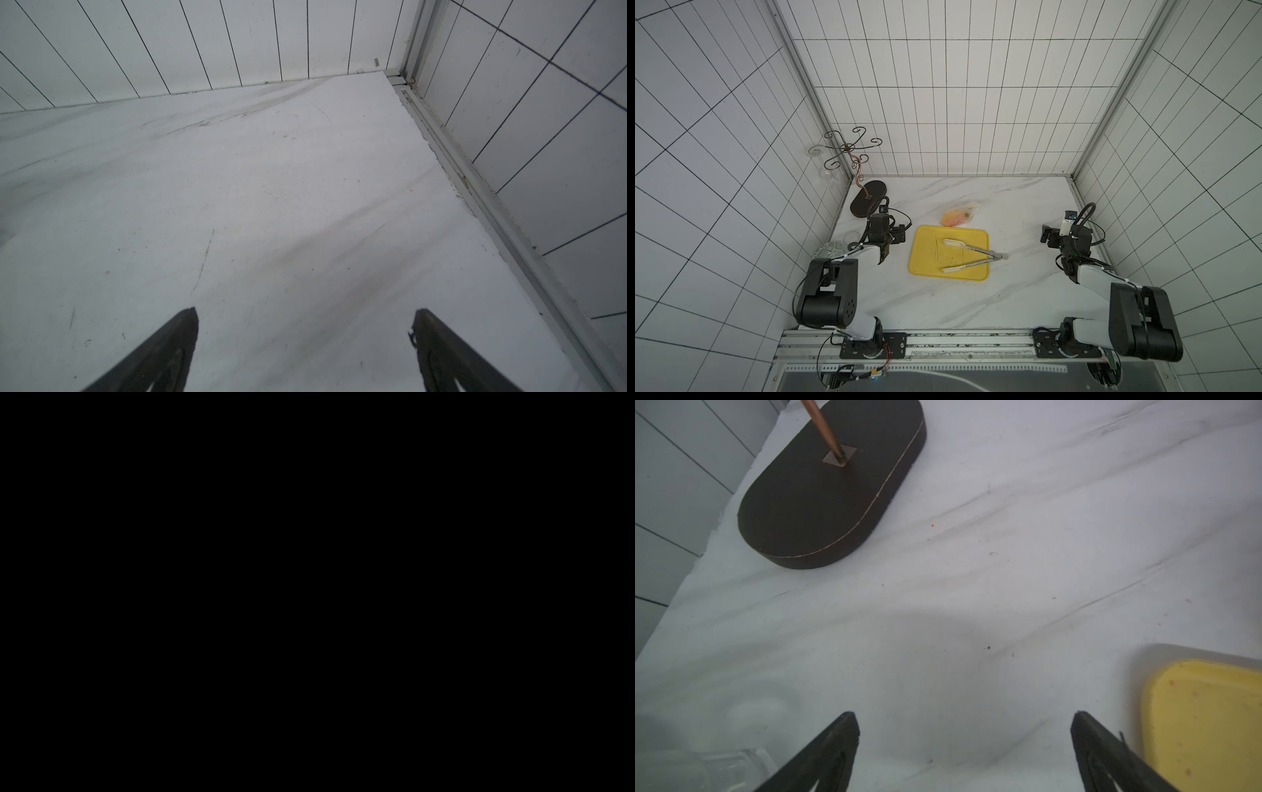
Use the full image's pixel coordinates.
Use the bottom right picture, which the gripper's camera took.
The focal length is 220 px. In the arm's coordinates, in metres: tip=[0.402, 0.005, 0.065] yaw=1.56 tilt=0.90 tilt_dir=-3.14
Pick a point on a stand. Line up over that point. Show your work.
Stand: at (825, 491)
Where the gripper would land: (961, 716)
Error right in the image: about -0.115 m
Error up in the image: about 0.163 m
Image right, in the arm's axes = (cos(yaw), sin(yaw)) = (cos(1.56), sin(1.56)) = (0.011, 1.000)
Image up, in the arm's axes = (-sin(yaw), cos(yaw)) = (-1.000, 0.011)
Move = error right * image right + error up * image up = -0.115 * (0.011, 1.000) + 0.163 * (-1.000, 0.011) = (-0.164, -0.113) m
Goal = tip + move = (0.402, 0.005) + (-0.164, -0.113) = (0.238, -0.108) m
Distance to move = sqrt((-0.164)^2 + (-0.113)^2) = 0.199 m
Lined up before the move (within 0.02 m)? 0.199 >= 0.02, so no
